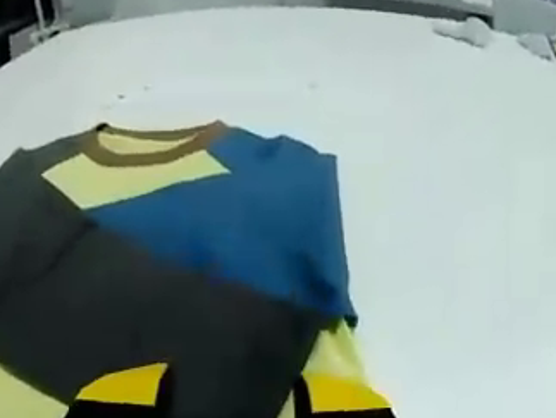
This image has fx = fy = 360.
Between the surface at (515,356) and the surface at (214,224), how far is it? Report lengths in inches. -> 7.6 inches
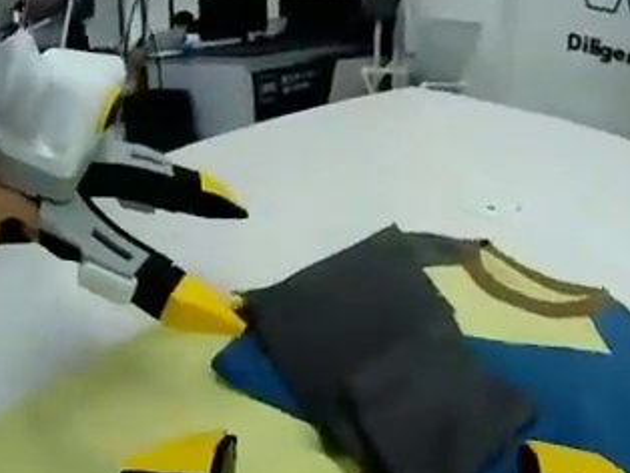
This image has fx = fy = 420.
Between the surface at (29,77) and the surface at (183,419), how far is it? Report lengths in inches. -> 7.9 inches
